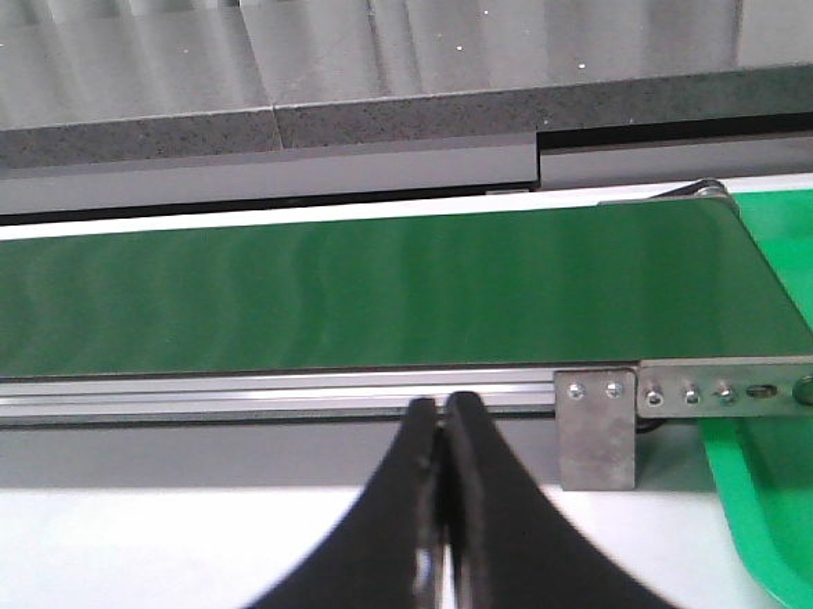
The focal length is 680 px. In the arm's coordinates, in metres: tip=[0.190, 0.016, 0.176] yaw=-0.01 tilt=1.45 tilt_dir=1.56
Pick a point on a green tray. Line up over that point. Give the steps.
Green tray: pixel (801, 485)
Where the gripper would land: below the image
Offset right in the image ≈ 0.142 m
Offset up in the image ≈ 0.133 m
Image right, in the arm's axes = (cos(yaw), sin(yaw)) = (cos(-0.01), sin(-0.01)) = (1.000, -0.010)
Image up, in the arm's axes = (-sin(yaw), cos(yaw)) = (0.010, 1.000)
Move = offset right · image right + offset up · image up = 0.142 · (1.000, -0.010) + 0.133 · (0.010, 1.000) = (0.143, 0.132) m
Target = tip + move = (0.190, 0.016) + (0.143, 0.132) = (0.333, 0.148) m
Length of the move = √(0.143² + 0.132²) = 0.195 m
Lined up already (within 0.02 m)? 0.195 ≥ 0.02, so no
